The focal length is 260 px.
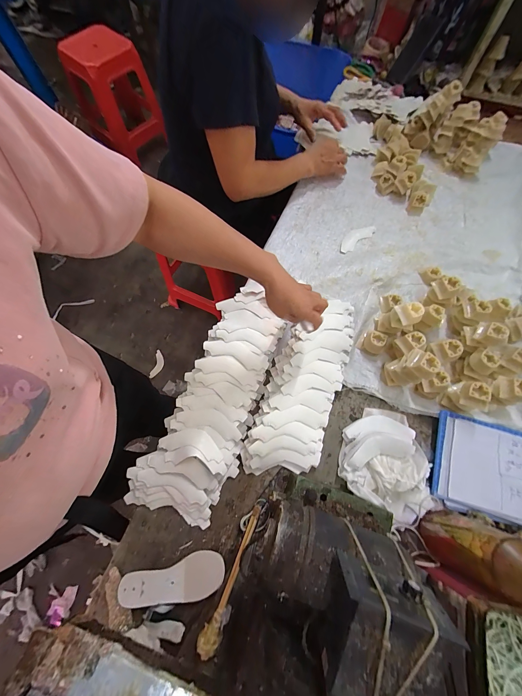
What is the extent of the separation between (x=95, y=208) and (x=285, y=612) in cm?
49.8

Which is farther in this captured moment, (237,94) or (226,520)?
(237,94)

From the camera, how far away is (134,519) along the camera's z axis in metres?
0.428

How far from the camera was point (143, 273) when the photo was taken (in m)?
1.459

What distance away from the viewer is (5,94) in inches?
6.04

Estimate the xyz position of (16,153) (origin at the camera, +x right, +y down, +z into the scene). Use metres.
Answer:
(-0.148, -0.118, 0.159)

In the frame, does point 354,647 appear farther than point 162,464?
No

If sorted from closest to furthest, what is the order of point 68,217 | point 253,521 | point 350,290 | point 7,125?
point 7,125
point 68,217
point 253,521
point 350,290

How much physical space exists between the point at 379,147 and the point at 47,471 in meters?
1.075

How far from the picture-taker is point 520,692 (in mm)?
280

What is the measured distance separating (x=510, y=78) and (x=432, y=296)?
3.098ft

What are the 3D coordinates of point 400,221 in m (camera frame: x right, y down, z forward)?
(0.370, -0.335, 0.695)

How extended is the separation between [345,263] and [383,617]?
59.2 centimetres

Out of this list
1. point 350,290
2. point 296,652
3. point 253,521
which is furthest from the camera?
point 350,290

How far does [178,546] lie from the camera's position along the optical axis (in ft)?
1.361

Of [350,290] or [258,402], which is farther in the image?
[350,290]

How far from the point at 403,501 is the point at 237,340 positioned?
15.89 inches

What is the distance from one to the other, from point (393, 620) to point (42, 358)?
13.61 inches

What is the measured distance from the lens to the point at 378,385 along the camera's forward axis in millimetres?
511

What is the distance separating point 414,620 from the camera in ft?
0.712

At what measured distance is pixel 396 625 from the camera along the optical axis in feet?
0.710

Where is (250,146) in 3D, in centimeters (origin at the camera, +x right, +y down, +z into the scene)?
(-2.2, -40.9, 53.1)

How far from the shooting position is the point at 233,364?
50.2cm
